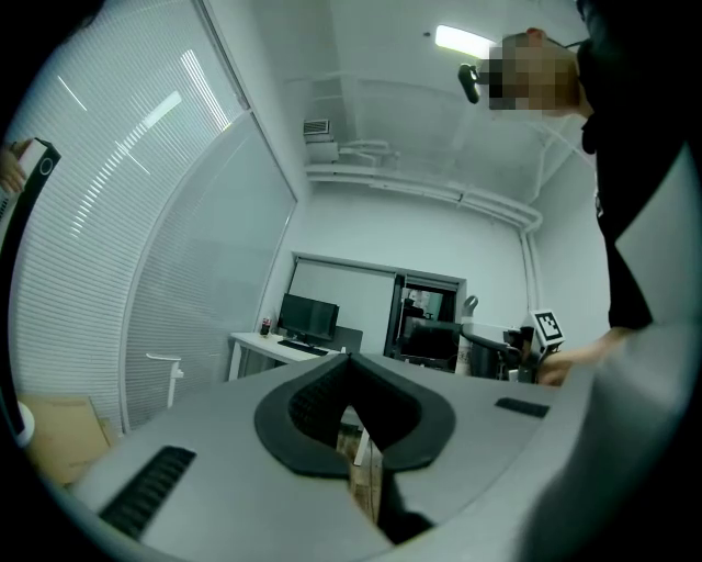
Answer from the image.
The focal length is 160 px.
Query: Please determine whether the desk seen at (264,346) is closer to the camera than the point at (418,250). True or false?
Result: True
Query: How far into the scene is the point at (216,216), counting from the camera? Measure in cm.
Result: It's 87.4 centimetres away.
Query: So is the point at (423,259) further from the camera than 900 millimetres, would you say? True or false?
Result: True
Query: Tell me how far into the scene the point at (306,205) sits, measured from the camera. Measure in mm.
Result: It's roughly 2031 millimetres from the lens.
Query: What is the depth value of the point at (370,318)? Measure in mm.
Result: 1758 millimetres.
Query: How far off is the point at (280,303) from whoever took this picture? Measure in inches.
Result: 72.1 inches.
